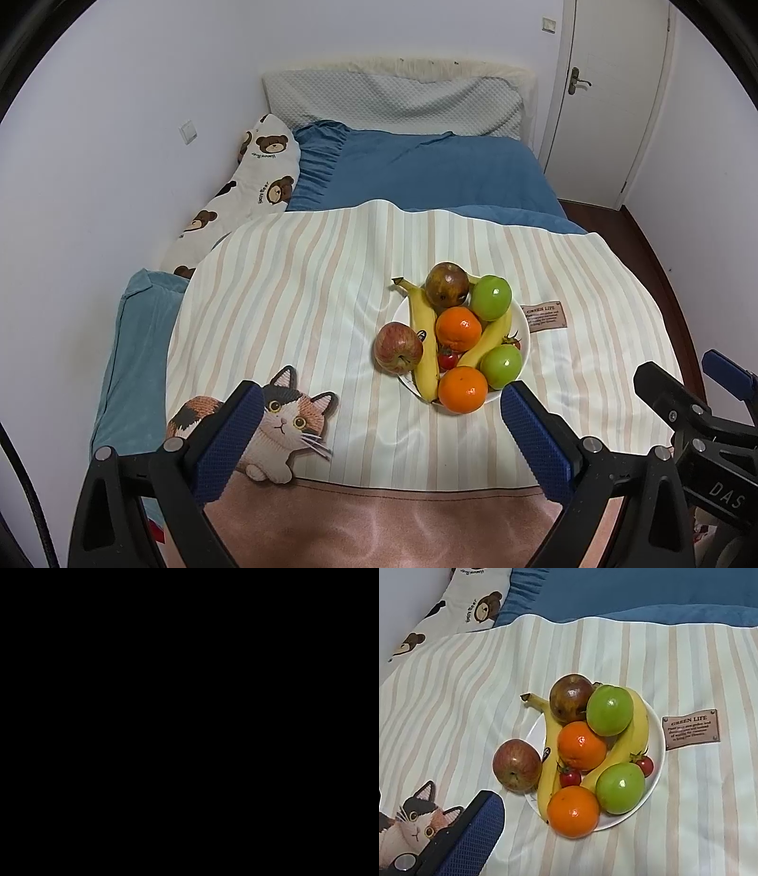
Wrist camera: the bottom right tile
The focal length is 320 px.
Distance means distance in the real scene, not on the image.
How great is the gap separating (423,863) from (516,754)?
1.022 ft

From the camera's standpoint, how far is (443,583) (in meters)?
1.300

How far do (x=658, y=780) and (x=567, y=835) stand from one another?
122mm

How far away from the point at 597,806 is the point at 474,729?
0.736ft

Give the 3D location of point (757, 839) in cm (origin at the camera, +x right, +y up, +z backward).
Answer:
(19.0, -12.8, -27.4)

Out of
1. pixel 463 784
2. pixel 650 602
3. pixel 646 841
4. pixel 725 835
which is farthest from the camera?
pixel 650 602

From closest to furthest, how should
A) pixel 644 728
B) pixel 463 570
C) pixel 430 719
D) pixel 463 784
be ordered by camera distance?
pixel 644 728
pixel 463 784
pixel 430 719
pixel 463 570

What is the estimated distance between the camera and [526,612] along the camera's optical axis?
3.833 feet

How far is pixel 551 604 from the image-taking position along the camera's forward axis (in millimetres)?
1149

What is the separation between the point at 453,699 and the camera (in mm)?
506

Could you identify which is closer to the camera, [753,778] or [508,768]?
[753,778]

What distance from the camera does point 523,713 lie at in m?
0.474

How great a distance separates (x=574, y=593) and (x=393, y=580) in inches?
29.07

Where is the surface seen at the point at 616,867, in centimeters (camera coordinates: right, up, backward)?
(4.8, -16.4, -32.8)

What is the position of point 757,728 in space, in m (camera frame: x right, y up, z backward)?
(0.222, -0.010, -0.330)

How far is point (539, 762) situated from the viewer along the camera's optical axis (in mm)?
403

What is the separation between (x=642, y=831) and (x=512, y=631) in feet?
1.290

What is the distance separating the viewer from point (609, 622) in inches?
19.89

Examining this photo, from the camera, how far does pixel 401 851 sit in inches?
15.03

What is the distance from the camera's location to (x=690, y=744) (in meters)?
0.361

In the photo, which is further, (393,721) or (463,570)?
(463,570)

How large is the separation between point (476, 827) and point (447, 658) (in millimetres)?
521
